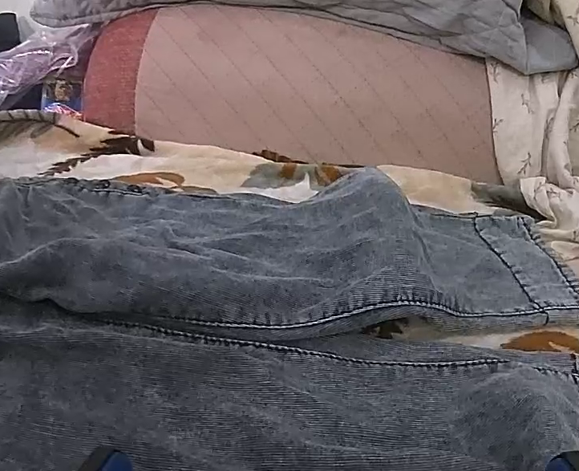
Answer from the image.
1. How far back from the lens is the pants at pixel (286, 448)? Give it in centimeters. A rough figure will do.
23 cm
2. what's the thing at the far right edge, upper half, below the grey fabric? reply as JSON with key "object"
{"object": "cream cloth with a small plant-like print"}
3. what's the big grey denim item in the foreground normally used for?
wearing on the legs
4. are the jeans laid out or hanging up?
They're laid out flat, with some wrinkles.
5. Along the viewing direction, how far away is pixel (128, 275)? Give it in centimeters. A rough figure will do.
29 cm
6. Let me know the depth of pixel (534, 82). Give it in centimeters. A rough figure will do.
51 cm
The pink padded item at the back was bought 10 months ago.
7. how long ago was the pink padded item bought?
10 months ago
